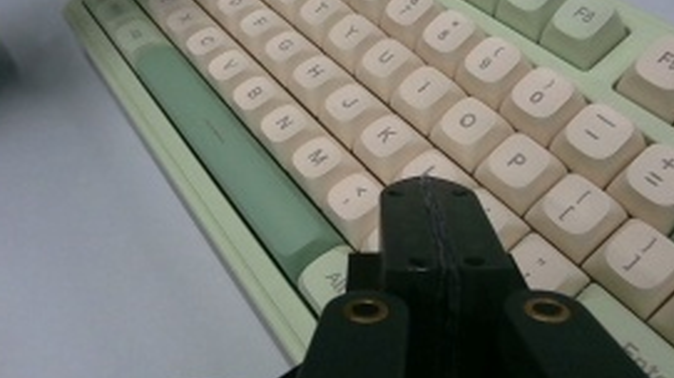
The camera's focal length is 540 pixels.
width of the green spacebar located at <284, 220>, in millimeters? A rough figure will do.
18 millimetres
Tell me the distance between the camera and the keyboard.
A. 109 millimetres
B. 180 millimetres
B.
